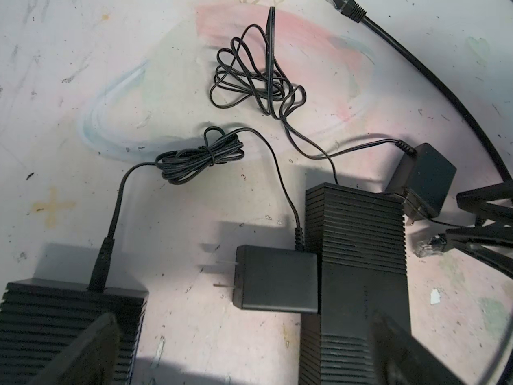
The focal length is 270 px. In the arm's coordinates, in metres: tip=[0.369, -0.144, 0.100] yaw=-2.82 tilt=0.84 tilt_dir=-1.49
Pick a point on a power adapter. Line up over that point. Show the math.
Power adapter: pixel (274, 281)
Going straight down, the gripper lands at: (201, 300)
Offset right in the image ≈ 0.040 m
Offset up in the image ≈ 0.011 m
Image right, in the arm's axes = (cos(yaw), sin(yaw)) = (cos(-2.82), sin(-2.82)) = (-0.949, -0.316)
Image up, in the arm's axes = (-sin(yaw), cos(yaw)) = (0.316, -0.949)
Move = offset right × image right + offset up × image up = 0.040 × (-0.949, -0.316) + 0.011 × (0.316, -0.949) = (-0.034, -0.023) m
Target = tip + move = (0.369, -0.144) + (-0.034, -0.023) = (0.335, -0.167) m
Distance to move = √((-0.034)² + (-0.023)²) = 0.041 m
Lined up before moving (within 0.02 m)? 0.041 ≥ 0.02, so no
